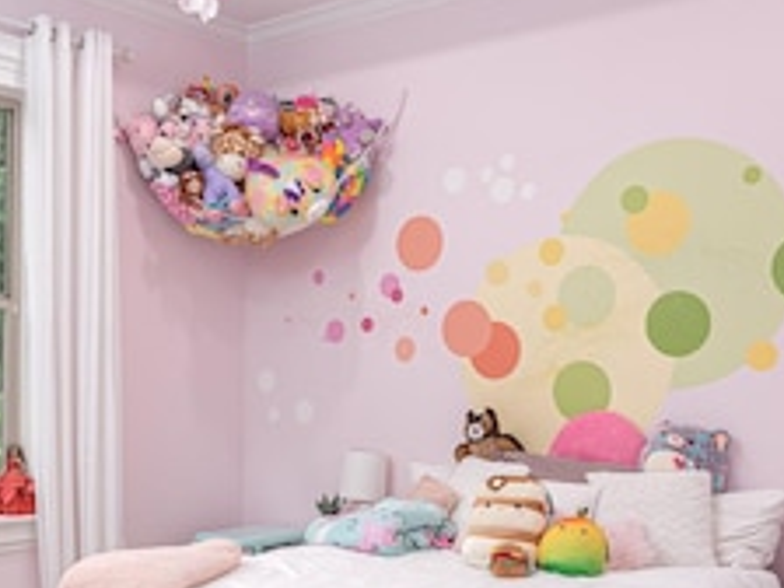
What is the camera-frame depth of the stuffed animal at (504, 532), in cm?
351.4
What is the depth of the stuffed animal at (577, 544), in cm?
339.5
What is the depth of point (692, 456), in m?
3.732
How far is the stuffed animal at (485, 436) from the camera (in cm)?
425.0
